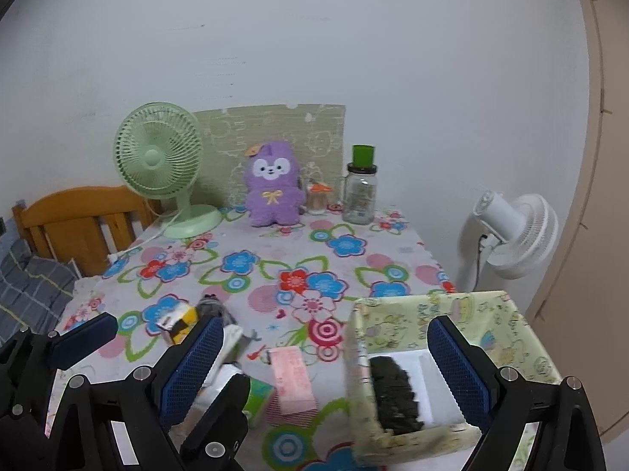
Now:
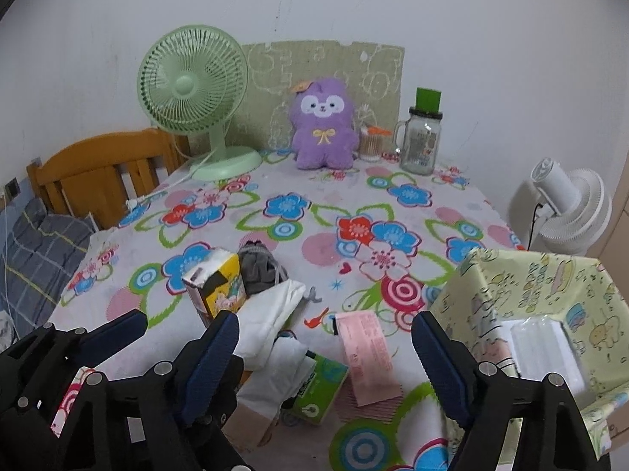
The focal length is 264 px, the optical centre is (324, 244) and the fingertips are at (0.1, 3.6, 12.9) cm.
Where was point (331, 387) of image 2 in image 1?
[260, 400]
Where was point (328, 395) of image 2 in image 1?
[257, 406]
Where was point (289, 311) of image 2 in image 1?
[229, 347]
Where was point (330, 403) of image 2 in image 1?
[259, 412]
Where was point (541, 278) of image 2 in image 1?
[435, 315]
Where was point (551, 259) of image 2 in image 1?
[442, 299]
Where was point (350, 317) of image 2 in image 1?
[280, 351]
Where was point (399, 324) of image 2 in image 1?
[319, 356]
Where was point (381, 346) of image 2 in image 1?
[301, 372]
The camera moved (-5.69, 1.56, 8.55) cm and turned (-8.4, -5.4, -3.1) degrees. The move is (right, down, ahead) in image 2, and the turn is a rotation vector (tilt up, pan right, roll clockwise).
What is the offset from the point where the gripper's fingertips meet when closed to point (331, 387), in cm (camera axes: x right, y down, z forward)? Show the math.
In image 1: (260, 400)
Lens distortion: too large to triangulate
Depth by eye: about 17.6 cm
Right of the camera: about 0.5 cm
Down from the camera: about 10.6 cm
Offset = (right, down, depth) - fingertips = (0.5, 10.6, 17.6) - (0.1, 3.6, 12.9) = (0.4, 7.0, 4.7) cm
Would closing now pinch that exact spot? no
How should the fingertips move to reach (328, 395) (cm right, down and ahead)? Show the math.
In image 1: (257, 406)
Lens distortion: too large to triangulate
Depth by eye: about 17.0 cm
Right of the camera: about 0.2 cm
Down from the camera: about 11.0 cm
Offset = (right, down, depth) - fingertips = (0.2, 11.0, 17.0) - (0.1, 3.6, 12.9) = (0.1, 7.4, 4.1) cm
Would closing now pinch that exact spot? no
